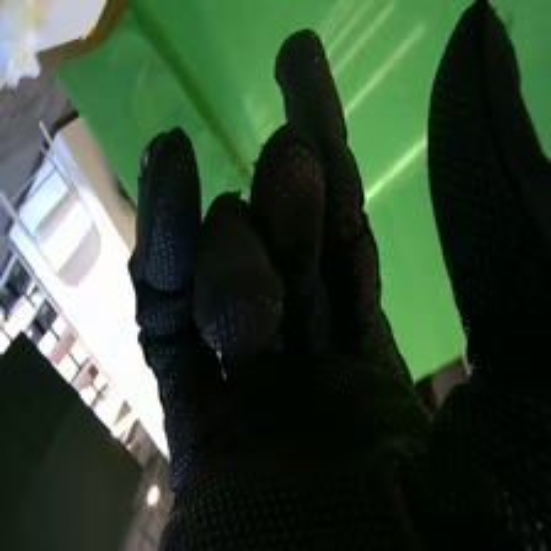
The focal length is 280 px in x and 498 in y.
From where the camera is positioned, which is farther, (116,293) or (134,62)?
(116,293)

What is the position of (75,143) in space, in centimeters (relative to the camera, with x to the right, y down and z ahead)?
(-195.4, -69.8, 264.8)

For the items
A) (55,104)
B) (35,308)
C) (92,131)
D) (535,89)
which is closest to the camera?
(535,89)

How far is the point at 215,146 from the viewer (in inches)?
34.65

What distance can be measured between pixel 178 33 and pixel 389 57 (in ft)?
1.959

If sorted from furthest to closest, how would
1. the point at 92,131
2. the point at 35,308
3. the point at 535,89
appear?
1. the point at 35,308
2. the point at 92,131
3. the point at 535,89

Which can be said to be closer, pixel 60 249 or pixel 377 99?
pixel 377 99

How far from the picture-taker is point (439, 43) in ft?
2.280

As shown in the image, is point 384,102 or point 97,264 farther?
point 97,264

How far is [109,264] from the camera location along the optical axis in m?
2.990

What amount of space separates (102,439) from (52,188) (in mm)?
2718

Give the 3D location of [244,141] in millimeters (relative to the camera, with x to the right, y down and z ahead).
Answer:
(-106, -233, 876)

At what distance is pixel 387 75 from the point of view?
2.451 ft

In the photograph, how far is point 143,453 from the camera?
457.9cm

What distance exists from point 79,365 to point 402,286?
5016 millimetres

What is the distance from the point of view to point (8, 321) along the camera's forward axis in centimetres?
419.0

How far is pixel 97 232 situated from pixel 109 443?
2615 millimetres

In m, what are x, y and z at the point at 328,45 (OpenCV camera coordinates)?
(0.136, -0.347, 0.752)

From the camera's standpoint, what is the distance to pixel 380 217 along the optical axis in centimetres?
87.1

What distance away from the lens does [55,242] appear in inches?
102.55

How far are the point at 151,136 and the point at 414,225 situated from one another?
847mm

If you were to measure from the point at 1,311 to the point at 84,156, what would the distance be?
103.83 inches

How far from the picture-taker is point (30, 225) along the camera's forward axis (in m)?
2.627
